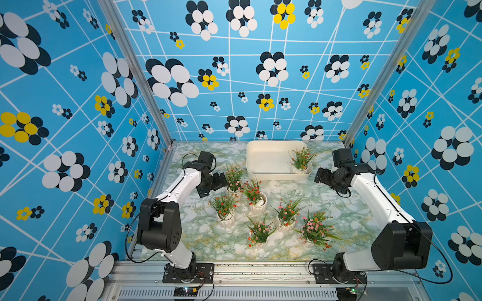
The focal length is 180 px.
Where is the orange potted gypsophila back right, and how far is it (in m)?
(301, 158), 0.997 m
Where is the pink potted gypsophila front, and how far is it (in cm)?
(260, 231), 73.6 cm
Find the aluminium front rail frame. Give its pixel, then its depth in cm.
(233, 281), 74.5 cm
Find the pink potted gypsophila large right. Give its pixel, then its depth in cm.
(316, 230), 71.6 cm
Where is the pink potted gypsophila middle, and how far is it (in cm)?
(286, 219), 78.5 cm
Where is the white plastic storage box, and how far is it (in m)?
(267, 161), 1.118 m
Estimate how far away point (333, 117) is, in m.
1.12
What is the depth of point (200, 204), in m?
0.95
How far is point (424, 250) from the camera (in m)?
0.42
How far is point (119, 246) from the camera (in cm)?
83.2
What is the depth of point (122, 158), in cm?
80.3
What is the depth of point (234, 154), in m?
1.17
